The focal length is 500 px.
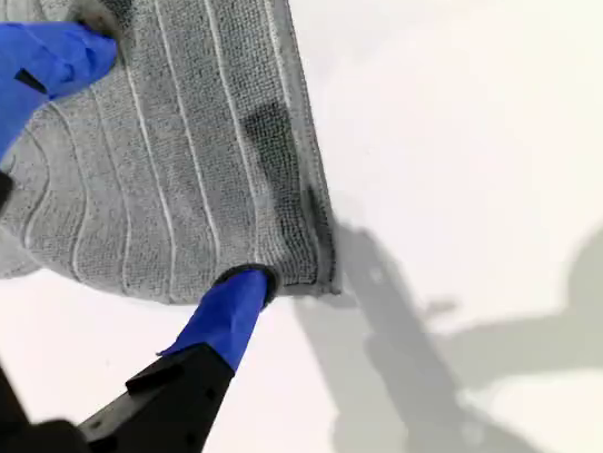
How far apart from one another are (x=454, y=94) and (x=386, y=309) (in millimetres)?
76

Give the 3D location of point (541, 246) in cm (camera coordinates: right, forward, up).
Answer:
(7.1, 15.0, -0.6)

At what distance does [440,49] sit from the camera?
153mm

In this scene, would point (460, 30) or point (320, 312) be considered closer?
point (460, 30)

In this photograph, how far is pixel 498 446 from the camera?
0.167 m

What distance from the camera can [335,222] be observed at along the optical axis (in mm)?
175

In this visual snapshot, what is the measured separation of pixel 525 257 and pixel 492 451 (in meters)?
0.067

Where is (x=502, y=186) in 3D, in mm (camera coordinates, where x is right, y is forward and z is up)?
(60, 153, 12)

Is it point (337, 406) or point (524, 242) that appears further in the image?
point (337, 406)

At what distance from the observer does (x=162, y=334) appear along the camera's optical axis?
0.773ft

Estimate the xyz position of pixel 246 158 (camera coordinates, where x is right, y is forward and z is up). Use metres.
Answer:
(-0.019, 0.175, 0.024)

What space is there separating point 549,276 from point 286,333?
0.324ft

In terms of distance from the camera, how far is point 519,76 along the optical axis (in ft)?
0.473

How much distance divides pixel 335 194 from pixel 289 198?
0.052 ft

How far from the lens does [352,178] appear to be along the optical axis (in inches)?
6.69

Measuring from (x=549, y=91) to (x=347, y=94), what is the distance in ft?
0.191

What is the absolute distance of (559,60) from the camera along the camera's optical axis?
0.138 meters

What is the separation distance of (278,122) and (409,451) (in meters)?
0.126

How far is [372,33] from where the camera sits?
6.18 inches

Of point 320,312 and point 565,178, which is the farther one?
point 320,312

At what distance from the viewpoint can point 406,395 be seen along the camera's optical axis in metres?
0.181
